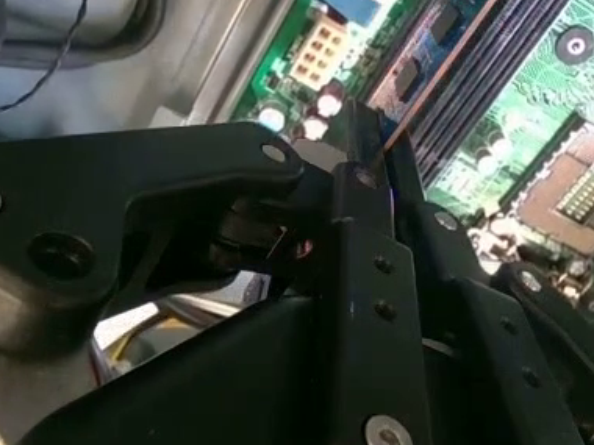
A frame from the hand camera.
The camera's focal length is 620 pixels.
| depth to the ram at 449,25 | 17 centimeters. |
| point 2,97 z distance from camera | 21 centimeters. |
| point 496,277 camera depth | 12 centimeters. |
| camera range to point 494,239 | 22 centimeters. |
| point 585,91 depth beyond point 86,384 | 11 centimeters. |
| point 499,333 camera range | 9 centimeters. |
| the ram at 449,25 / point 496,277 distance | 9 centimeters. |
